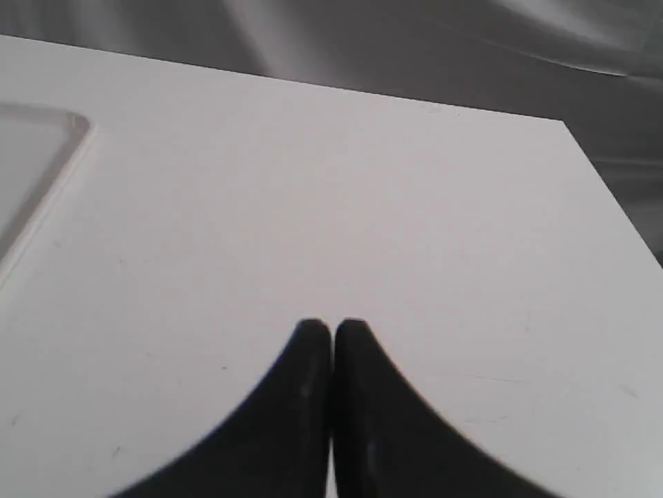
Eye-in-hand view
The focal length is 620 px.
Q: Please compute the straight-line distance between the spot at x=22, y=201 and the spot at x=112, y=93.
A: ~184 mm
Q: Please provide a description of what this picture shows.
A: The picture shows a mostly bare white tabletop with a pale, raised-edged object at the left, grey draped material behind it, and the dark fingers of a gripper in the foreground.
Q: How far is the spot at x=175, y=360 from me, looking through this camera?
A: ~336 mm
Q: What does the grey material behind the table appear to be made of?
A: It appears to be made of fabric or a similar flexible sheet material.
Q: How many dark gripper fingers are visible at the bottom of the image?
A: Two fingers
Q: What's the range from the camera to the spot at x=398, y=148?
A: ~592 mm
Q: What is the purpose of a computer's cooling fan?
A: A cooling fan moves air to carry heat away from the computer's components.
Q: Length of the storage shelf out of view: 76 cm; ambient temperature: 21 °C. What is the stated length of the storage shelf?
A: 76 cm
